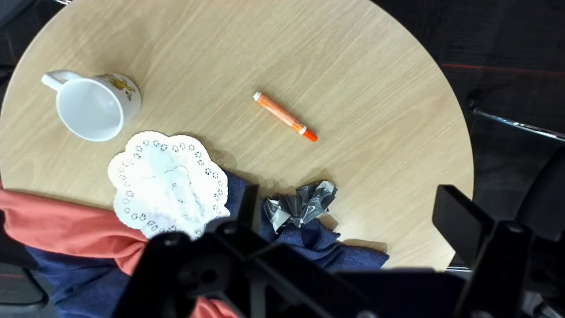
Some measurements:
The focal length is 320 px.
**Find the distance between point <280, 38> and the camera. Report lengths in millimeters. Just the number.**
508

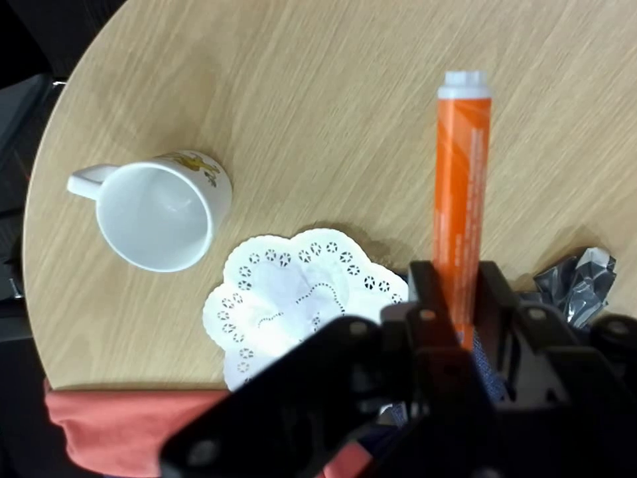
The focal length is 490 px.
**Find the distance between point <58, 451> and the camera. Report lengths in millimeters. Just the number.**
1112

